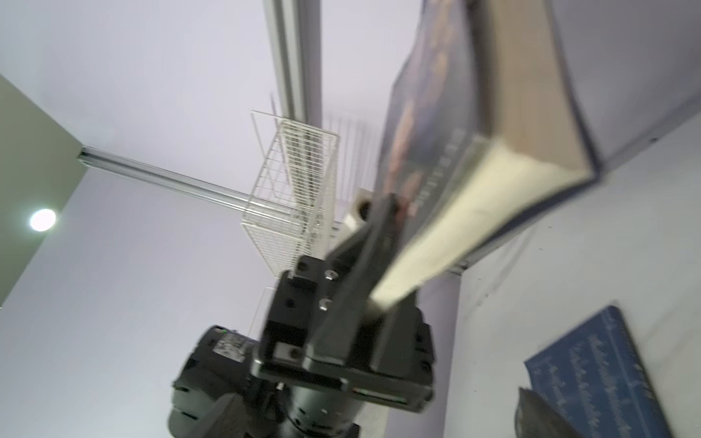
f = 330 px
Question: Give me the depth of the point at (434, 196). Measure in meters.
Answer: 0.106 m.

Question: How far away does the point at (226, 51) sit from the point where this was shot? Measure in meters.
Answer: It's 0.417 m away.

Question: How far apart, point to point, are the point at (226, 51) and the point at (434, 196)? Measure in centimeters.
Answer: 40.3 cm

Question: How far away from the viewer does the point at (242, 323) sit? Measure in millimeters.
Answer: About 739 mm.

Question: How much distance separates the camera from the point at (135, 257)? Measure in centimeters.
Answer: That's 77.2 cm.

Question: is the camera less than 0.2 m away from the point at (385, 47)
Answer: nope

